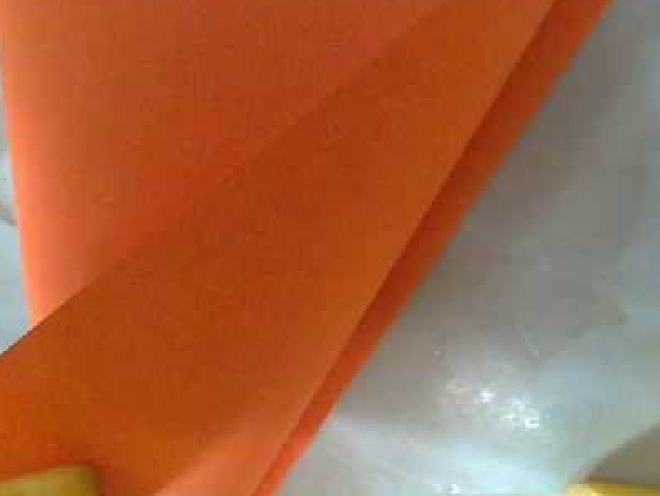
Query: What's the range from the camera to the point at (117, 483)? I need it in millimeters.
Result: 99 mm
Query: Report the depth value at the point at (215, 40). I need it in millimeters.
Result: 85 mm
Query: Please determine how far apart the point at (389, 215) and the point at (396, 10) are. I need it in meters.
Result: 0.024 m
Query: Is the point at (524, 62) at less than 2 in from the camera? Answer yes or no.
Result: no
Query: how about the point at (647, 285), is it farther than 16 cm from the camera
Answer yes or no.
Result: no
